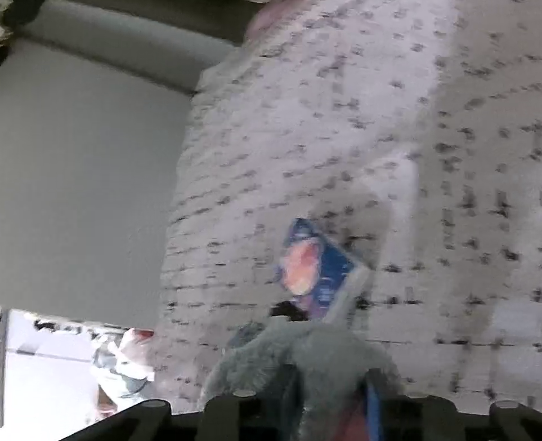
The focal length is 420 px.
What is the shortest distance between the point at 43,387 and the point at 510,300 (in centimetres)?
268.1

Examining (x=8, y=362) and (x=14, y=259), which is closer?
(x=14, y=259)

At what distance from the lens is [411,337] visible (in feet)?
0.662

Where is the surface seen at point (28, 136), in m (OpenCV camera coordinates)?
(-0.838, -0.308, 1.256)

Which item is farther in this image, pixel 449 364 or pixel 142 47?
pixel 142 47

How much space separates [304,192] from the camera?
1.062 ft

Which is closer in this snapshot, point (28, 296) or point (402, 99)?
point (402, 99)

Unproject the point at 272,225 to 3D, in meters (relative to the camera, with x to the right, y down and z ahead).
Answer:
(0.001, 0.004, 0.354)

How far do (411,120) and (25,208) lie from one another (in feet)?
4.399

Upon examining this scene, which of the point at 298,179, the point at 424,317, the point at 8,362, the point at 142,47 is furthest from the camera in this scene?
the point at 8,362

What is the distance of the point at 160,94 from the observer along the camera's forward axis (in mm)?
1550

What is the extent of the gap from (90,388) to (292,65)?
2547 millimetres

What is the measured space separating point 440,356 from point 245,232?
240 millimetres

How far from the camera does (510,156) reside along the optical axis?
0.175 metres

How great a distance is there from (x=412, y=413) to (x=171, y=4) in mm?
669

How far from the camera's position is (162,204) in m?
1.512

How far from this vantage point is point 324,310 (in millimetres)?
245

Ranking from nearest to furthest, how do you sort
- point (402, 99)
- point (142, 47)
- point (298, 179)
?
point (402, 99)
point (298, 179)
point (142, 47)

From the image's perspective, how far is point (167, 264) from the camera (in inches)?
21.33

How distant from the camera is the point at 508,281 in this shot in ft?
0.526

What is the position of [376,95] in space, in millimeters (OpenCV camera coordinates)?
(71, -89, 279)

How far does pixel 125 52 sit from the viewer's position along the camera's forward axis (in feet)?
4.492

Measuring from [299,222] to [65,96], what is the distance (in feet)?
4.524
